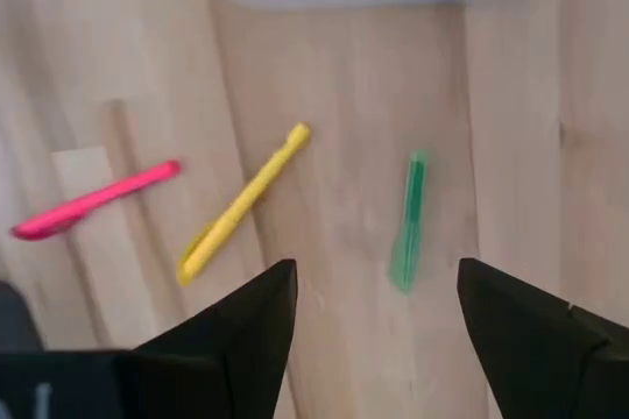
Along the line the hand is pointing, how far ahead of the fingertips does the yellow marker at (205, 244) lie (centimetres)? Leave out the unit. 12.5
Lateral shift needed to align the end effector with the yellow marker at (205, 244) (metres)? 0.102 left
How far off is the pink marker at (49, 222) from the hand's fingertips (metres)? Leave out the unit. 0.259
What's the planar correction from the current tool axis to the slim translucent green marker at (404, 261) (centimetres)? 2.6 right; 5.3 down
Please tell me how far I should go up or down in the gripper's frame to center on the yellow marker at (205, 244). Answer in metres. 0.047 down
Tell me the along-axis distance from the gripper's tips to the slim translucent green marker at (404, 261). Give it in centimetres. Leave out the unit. 11.5
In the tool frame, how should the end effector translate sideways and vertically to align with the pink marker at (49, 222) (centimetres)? 21.4 left; 3.8 down
